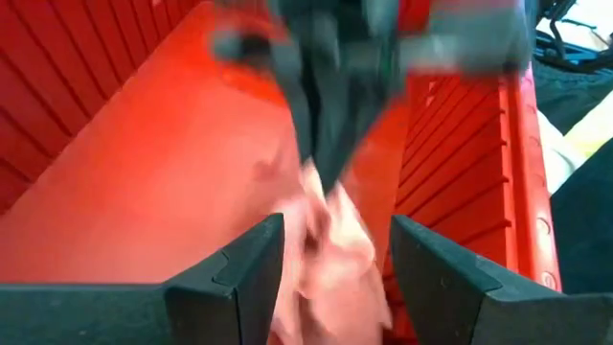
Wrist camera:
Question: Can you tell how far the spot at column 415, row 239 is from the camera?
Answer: About 8.4 centimetres.

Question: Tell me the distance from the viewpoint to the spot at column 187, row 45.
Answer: Estimated at 46.8 centimetres.

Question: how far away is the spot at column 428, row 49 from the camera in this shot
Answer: 15.1 centimetres.

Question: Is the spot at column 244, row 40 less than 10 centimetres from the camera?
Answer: No

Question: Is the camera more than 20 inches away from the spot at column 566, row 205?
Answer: No

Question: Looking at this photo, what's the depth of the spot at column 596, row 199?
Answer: The camera is 26.2 centimetres from the spot at column 596, row 199.

